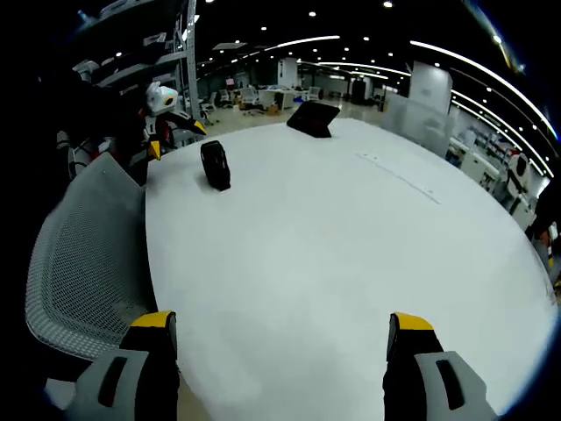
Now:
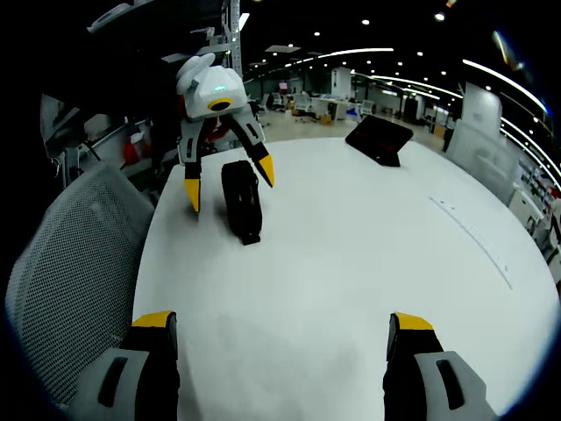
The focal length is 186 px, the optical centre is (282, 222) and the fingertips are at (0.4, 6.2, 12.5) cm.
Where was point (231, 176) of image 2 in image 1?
[208, 150]
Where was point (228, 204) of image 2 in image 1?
[206, 169]
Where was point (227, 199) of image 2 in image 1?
[205, 165]
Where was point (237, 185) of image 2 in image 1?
[213, 154]
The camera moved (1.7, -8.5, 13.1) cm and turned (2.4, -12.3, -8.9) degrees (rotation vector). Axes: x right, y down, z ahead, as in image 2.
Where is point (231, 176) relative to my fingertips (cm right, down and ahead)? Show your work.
In image 1: (208, 150)
Lens distortion: too large to triangulate
Depth ~ 23.9 cm
Right of the camera ~ -6.8 cm
Down from the camera ~ -6.1 cm
From the fingertips = (right, down, depth) - fingertips = (-6.8, -6.1, 23.9) - (0.4, 6.2, 12.5) = (-7.2, -12.3, 11.4) cm
If I closed now, would that point be between the fingertips? no
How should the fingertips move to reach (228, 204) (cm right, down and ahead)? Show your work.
In image 1: (206, 169)
Lens distortion: too large to triangulate
Depth ~ 24.7 cm
Right of the camera ~ -7.4 cm
Down from the camera ~ -2.4 cm
From the fingertips = (right, down, depth) - fingertips = (-7.4, -2.4, 24.7) - (0.4, 6.2, 12.5) = (-7.8, -8.6, 12.2) cm
If I closed now, would that point be between the fingertips? no
